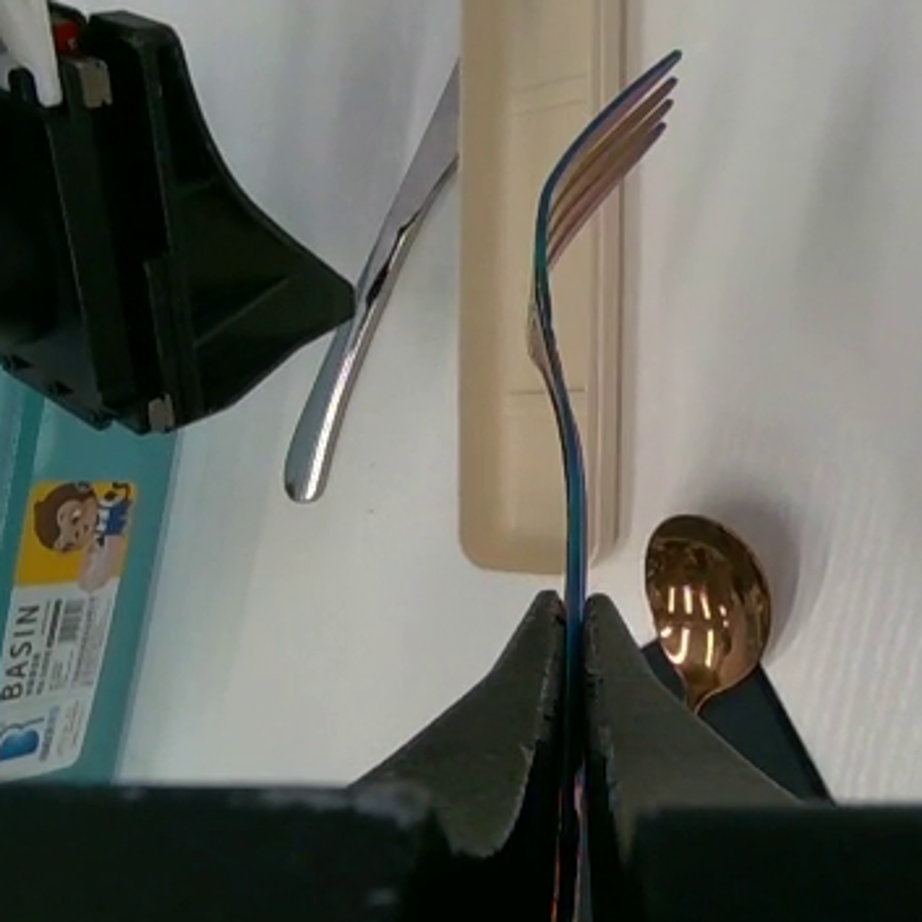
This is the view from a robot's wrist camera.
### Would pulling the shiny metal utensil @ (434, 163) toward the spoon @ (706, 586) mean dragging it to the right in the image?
yes

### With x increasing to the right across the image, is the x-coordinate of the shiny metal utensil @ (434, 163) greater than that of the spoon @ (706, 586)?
no

